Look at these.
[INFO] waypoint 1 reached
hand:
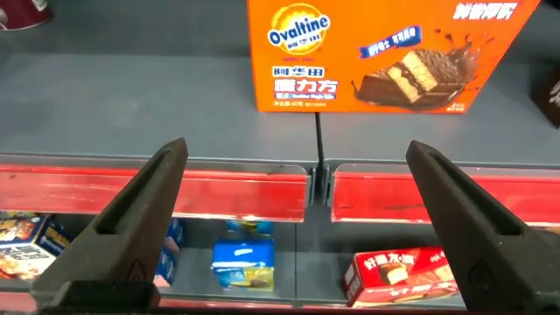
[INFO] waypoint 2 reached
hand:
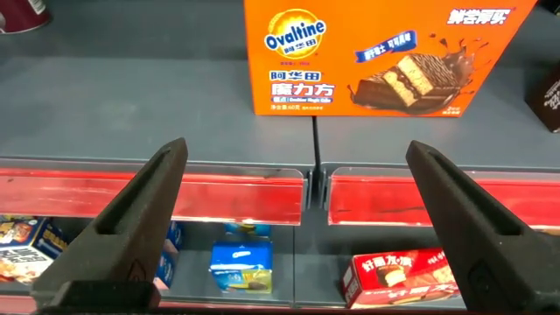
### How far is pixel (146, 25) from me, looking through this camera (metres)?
0.353 meters

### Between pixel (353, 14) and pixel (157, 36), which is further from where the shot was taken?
Pixel (157, 36)

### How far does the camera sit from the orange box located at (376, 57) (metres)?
0.206 meters

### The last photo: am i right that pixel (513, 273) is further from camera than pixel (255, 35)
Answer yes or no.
No

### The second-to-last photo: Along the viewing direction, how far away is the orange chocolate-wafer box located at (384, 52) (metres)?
0.204 meters

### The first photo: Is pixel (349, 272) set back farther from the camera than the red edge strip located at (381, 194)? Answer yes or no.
Yes

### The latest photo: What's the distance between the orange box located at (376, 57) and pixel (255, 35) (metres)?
0.088 meters

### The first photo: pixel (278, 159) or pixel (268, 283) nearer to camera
Pixel (278, 159)

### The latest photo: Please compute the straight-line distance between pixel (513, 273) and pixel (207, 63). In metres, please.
0.297 meters

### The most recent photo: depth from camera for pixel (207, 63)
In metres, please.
0.302 meters

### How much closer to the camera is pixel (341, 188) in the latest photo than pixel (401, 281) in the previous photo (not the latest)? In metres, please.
0.244 meters

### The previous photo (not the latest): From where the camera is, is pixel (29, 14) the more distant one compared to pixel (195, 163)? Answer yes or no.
Yes

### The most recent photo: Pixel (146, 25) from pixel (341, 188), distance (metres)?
0.313 meters

